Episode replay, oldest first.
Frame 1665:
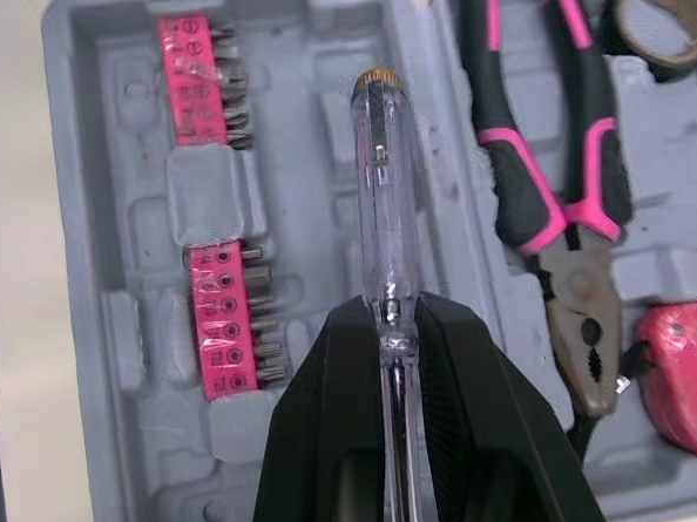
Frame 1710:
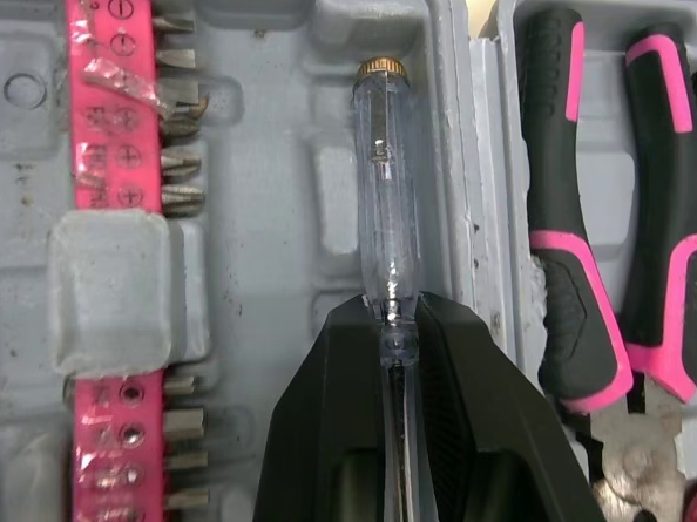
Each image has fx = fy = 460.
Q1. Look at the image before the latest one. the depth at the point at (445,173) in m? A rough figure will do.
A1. Approx. 0.15 m

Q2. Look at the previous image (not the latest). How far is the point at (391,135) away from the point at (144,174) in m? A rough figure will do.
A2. Approx. 0.09 m

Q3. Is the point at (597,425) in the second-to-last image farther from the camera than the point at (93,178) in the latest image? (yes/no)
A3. Yes

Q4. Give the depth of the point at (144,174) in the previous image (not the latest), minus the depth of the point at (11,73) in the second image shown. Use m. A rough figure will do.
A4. 0.06 m

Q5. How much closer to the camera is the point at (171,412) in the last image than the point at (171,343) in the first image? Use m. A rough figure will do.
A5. 0.05 m

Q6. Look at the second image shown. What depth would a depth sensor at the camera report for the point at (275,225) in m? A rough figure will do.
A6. Approx. 0.11 m

